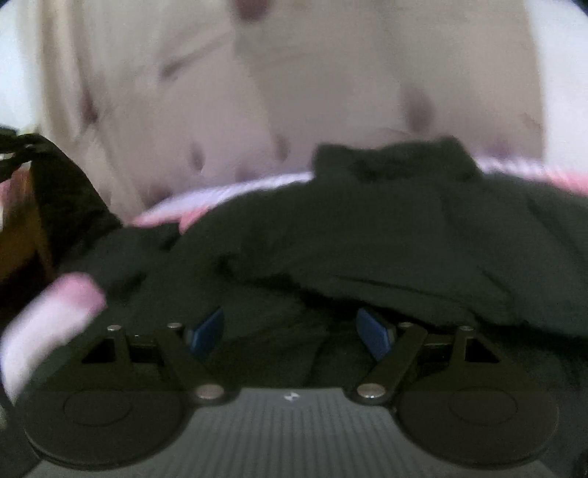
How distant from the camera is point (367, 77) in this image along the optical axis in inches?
14.00

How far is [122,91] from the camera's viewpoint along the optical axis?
18.86 inches

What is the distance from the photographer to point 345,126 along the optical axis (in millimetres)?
420

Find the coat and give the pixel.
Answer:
[367, 235]

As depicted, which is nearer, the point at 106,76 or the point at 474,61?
the point at 474,61

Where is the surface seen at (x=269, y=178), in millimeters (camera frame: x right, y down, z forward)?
(-51, -145, 556)

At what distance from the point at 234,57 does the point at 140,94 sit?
10.40 inches

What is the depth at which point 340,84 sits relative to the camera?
37.4cm

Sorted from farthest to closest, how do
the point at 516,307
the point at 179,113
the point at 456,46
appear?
the point at 179,113 → the point at 456,46 → the point at 516,307

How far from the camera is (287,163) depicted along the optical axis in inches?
19.63

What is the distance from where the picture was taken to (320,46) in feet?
1.10

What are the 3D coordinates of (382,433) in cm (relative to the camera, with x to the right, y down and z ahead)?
(1.7, 3.6, 4.2)

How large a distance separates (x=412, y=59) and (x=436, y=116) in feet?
0.31

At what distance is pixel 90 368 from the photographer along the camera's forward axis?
0.176 feet

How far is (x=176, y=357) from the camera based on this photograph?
68mm

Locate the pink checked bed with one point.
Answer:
(228, 191)

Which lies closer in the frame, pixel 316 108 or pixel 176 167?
pixel 316 108

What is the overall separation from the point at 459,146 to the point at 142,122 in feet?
2.18

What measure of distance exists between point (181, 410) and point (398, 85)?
448mm
